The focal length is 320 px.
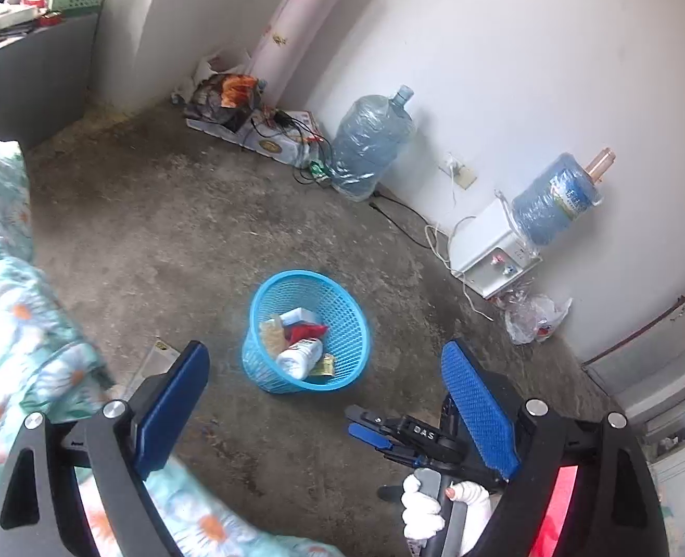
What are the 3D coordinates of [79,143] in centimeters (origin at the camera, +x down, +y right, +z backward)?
(-42.6, -85.4, -70.8)

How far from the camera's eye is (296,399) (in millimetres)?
738

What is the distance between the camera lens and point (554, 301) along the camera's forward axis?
1562mm

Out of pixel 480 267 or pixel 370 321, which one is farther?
pixel 480 267

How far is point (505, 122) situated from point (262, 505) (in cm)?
155.6

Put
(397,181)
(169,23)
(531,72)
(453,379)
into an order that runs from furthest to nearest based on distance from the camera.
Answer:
(397,181)
(531,72)
(169,23)
(453,379)

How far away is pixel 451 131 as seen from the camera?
123.0 centimetres

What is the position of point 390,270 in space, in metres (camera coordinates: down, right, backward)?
(-0.028, 0.180, -1.189)

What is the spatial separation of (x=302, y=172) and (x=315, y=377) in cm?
85.0

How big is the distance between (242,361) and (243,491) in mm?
309

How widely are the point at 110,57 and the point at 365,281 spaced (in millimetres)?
1236

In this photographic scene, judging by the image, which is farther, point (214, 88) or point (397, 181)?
point (397, 181)

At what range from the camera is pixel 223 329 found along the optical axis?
0.731 meters

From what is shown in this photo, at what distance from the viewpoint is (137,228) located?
2.364ft

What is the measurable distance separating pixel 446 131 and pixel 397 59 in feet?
1.251

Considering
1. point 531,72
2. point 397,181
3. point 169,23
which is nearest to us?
point 169,23

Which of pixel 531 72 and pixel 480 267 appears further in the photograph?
pixel 480 267

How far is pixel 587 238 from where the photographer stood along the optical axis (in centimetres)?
127.7

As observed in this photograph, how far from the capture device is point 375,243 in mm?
1229

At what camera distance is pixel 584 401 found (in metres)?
1.639

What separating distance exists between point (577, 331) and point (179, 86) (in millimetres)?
2611

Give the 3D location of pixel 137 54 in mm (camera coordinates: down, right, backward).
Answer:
(-732, -674, -698)

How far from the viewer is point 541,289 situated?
1.544 m
